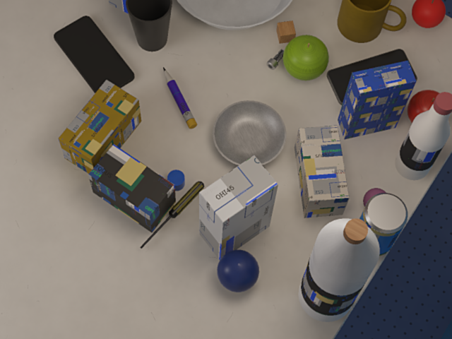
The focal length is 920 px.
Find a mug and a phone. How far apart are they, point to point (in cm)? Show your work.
Mug: pixel (366, 21), depth ≈ 159.4 cm
Phone: pixel (93, 54), depth ≈ 162.6 cm
Gap in the image plane ≈ 47.9 cm
Depth gap = 162.6 - 159.4 = 3.2 cm
Total distance = √(gap in the image plane² + depth gap²) = √(47.9² + 3.2²) = 48.0 cm
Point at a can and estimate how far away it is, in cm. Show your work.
Pixel: (385, 218)
Edges: (374, 196), (396, 238)
Apparent span = √((396 - 374)² + (238 - 196)²) = 47 px
Real span ≈ 7.5 cm
Distance = focal length · real span / apparent span = 920 · 7.5 / 47 = 146.8 cm
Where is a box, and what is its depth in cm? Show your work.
Pixel: (376, 99)
Edges: (341, 107), (411, 92)
Apparent span = √((411 - 341)² + (107 - 92)²) = 72 px
Real span ≈ 12.2 cm
Distance = focal length · real span / apparent span = 920 · 12.2 / 72 = 155.9 cm
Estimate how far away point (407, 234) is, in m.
2.512
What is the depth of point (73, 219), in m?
1.512
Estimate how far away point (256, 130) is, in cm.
158.0
